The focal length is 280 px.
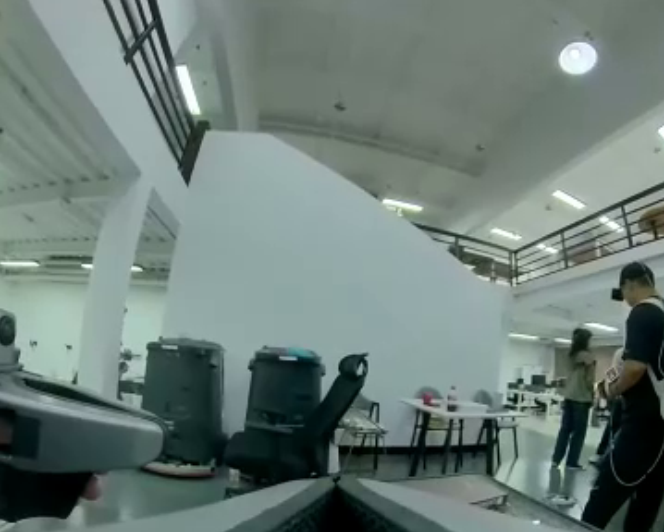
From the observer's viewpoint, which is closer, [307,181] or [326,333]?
[326,333]

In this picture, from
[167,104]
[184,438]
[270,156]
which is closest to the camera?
[184,438]

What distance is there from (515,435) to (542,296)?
2.79 metres

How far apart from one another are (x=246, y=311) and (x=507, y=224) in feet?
24.69

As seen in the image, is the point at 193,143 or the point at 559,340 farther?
the point at 559,340

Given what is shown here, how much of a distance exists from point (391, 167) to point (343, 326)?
5.36 meters

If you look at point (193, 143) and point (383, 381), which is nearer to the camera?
point (383, 381)

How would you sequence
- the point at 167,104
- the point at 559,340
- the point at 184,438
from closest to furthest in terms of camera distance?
the point at 184,438 → the point at 167,104 → the point at 559,340

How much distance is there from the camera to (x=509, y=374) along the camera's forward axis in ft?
20.12

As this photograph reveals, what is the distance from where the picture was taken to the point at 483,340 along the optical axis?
10.353ft

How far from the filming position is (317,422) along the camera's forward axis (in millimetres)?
1443

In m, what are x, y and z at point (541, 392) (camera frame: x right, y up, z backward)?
(5.388, -2.916, -5.598)

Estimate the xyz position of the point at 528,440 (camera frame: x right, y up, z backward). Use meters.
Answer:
(3.027, -2.460, -3.130)

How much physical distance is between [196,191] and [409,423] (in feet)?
11.38

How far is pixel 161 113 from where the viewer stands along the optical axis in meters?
2.59

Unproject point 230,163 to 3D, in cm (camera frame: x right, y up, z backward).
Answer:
(-115.0, 121.4, -320.3)

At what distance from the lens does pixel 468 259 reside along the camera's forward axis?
17.572 feet

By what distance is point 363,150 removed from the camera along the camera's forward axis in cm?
660.8

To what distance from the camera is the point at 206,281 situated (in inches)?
107.61

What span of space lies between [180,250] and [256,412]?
6.388ft

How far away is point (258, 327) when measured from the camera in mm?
2636

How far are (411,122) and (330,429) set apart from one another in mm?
6236

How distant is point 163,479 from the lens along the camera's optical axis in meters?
1.44
